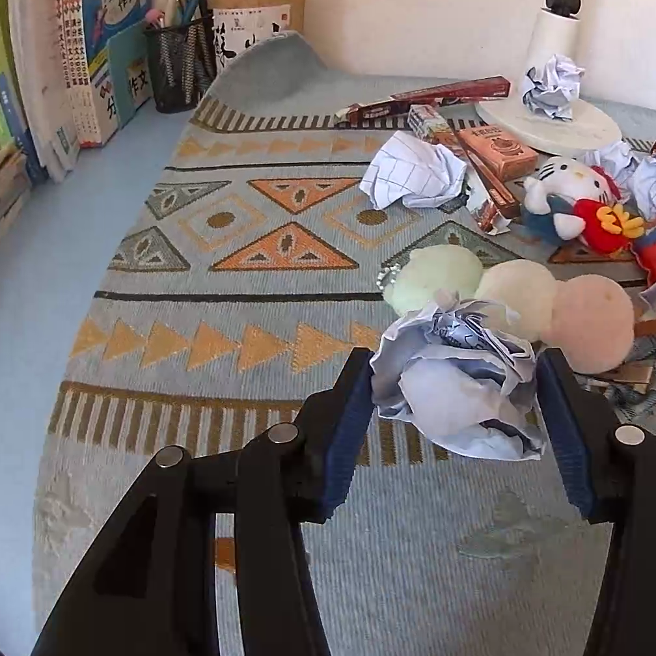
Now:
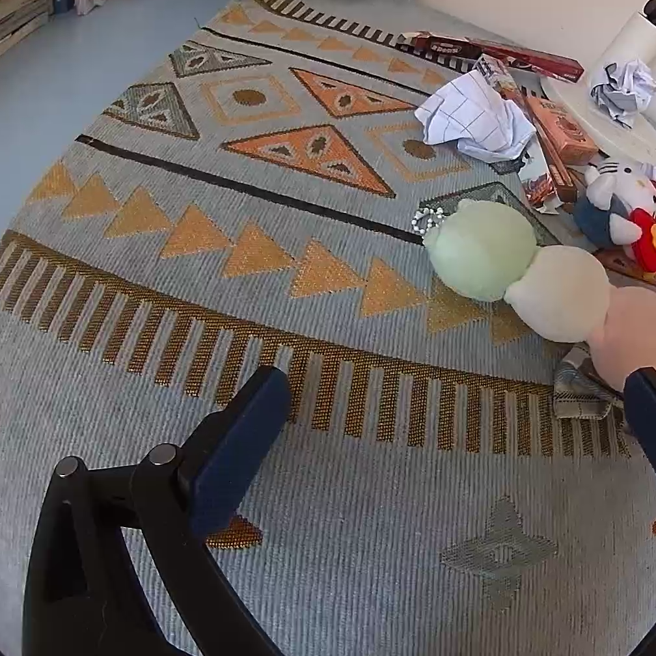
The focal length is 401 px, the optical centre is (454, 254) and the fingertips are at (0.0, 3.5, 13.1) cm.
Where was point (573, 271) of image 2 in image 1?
[511, 284]
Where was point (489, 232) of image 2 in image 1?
[430, 276]
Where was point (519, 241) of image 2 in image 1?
[458, 274]
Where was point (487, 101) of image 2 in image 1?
[416, 155]
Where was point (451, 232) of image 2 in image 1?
[401, 284]
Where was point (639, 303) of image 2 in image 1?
[582, 290]
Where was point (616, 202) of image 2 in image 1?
[557, 201]
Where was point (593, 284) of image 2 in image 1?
[533, 289]
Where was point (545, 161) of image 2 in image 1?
[484, 188]
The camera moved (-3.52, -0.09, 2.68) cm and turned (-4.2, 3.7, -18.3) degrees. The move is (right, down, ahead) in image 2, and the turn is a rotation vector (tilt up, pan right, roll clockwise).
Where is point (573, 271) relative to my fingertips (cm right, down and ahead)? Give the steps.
Same point in image 1: (511, 284)
Lens distortion: small
With the camera's turn undone = (511, 284) rotated by (4.2, -3.7, 18.3) degrees = (478, 267)
Parallax in x = 478 - 573 = -95 px
Pixels from centre = 478 - 454 = 24 px
Depth = (focal length × move right - pixels from centre × move ahead) / parallax = (401 × (-3.52) - 24 × 2.68) / (-95) = (-1411.52 - 64.32) / (-95) = -1475.84 / (-95) = 15.5 cm
Right of the camera ≈ 4.8 cm
Down from the camera ≈ 0.7 cm
Offset = (right, down, depth) - fingertips = (4.8, 0.7, 15.5) - (0.0, 3.5, 13.1) = (4.8, -2.8, 2.4) cm
Between the fingers? no
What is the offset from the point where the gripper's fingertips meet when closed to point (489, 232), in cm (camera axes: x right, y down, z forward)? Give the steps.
Same point in image 1: (430, 276)
Lens distortion: small
With the camera's turn undone = (430, 276) rotated by (4.2, -3.7, 18.3) degrees = (403, 234)
Parallax in x = 403 - 489 = -86 px
Pixels from centre = 403 - 454 = -51 px
Depth = (focal length × move right - pixels from centre × move ahead) / parallax = (401 × (-3.52) - (-51) × 2.68) / (-86) = (-1411.52 - (-136.68)) / (-86) = -1274.84 / (-86) = 14.8 cm
Right of the camera = (x - centre x) × depth / focal length = (489 - 454) × 14.8 / 401 = 1.3 cm
Down from the camera = (y - centre y) × depth / focal length = (232 - 254) × 14.8 / 401 = -0.8 cm
Offset = (right, down, depth) - fingertips = (1.3, -0.8, 14.8) - (0.0, 3.5, 13.1) = (1.3, -4.3, 1.7) cm
Between the fingers? no
